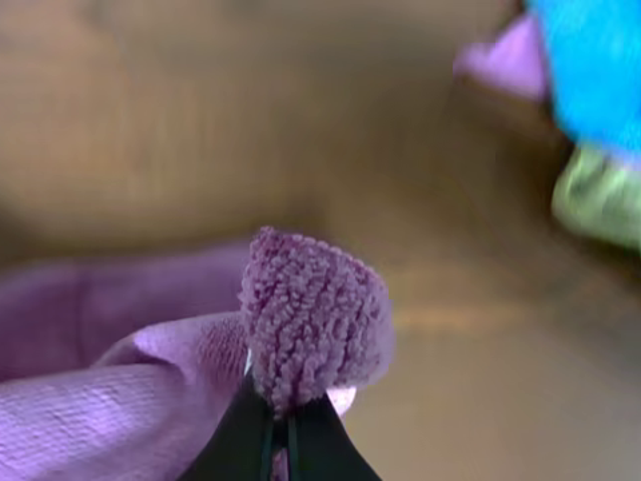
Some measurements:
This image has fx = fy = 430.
Which sits further from the lens, the cloth at pixel 309,314 or the spot at pixel 574,74?

The spot at pixel 574,74

Distance from camera to the spot at pixel 438,432: does it exceed 110 millimeters? (Y/N)

Y

100 millimeters: is the spot at pixel 134,207 farther than that from the camera? (Y/N)

Y

Is the separation between the spot at pixel 55,71 and the camera under 100 millimeters? (Y/N)

N

i need the depth for the spot at pixel 330,328

78 millimeters

Could you estimate how far the spot at pixel 629,138 is from the camera?

266 millimeters

Please tell me the depth of the spot at pixel 31,299 as seen from the camera.

243 millimeters

